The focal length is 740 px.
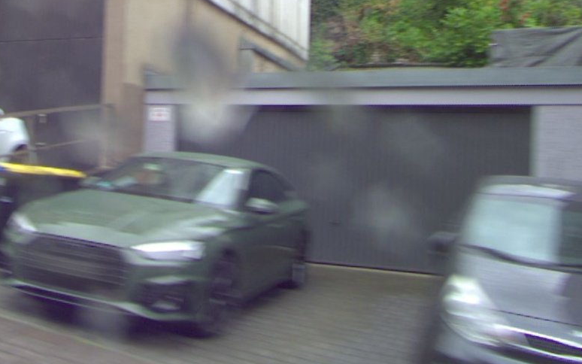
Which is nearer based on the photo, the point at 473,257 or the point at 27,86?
the point at 473,257

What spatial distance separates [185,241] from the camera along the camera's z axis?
5.53 metres

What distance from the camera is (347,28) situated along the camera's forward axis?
24183 millimetres

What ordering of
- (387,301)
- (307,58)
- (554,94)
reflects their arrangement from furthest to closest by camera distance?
1. (307,58)
2. (554,94)
3. (387,301)

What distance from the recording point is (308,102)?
1088cm

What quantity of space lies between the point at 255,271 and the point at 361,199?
419 cm

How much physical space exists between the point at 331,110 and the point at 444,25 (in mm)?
15694

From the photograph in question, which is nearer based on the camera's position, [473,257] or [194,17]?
[473,257]

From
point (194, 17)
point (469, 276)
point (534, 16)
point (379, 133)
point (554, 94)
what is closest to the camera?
point (469, 276)

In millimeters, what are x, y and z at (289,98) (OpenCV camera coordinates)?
(-35, -1175, 10953)

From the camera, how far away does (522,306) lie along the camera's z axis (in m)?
4.66

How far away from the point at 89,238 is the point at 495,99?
651 centimetres

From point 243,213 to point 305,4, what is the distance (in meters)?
14.7

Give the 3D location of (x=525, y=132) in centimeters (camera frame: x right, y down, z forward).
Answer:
(292, -63, 1033)

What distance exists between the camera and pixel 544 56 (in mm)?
14003

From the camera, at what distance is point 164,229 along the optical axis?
559cm

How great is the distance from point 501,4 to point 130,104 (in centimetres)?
1539

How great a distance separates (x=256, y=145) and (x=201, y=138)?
89 cm

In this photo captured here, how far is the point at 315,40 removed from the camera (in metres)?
23.4

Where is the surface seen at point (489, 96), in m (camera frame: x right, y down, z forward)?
(2.50, -1.08, 10.30)

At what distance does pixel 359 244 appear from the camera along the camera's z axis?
1083 centimetres

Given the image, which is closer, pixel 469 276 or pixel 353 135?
pixel 469 276

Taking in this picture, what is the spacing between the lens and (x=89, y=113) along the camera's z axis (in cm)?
1101
